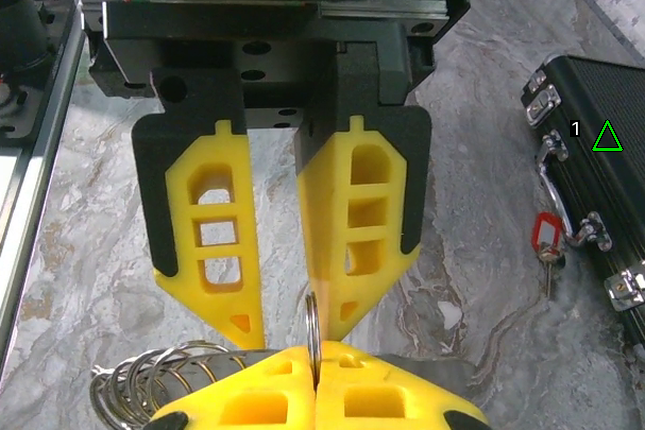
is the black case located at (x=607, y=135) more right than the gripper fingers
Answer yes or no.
Yes.
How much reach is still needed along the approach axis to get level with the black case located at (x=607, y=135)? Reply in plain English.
Along where the gripper points, the separation between its tips and the black case located at (x=607, y=135) is 0.279 meters.
